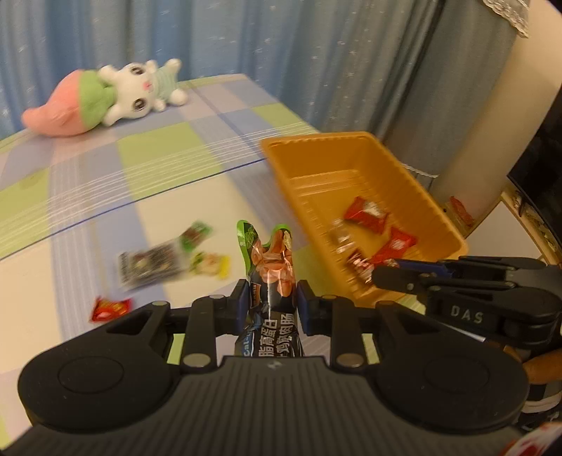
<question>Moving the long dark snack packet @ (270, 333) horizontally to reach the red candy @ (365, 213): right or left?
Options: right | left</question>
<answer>right</answer>
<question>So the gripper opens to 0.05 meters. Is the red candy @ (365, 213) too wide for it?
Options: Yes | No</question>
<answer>No</answer>
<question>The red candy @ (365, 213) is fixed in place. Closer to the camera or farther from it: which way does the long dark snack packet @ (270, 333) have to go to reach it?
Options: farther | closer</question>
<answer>farther</answer>
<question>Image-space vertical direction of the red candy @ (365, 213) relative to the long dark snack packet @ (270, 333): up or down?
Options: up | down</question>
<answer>up</answer>
